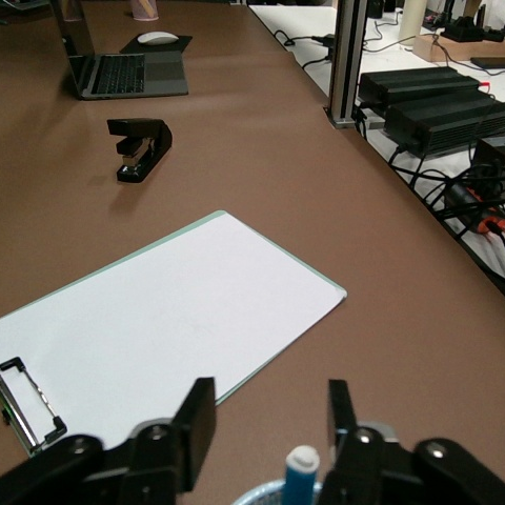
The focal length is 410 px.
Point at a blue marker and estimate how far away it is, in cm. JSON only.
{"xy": [303, 458], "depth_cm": 19.3}
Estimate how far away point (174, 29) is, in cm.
130.6
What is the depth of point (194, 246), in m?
0.494
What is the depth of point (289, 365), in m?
0.374
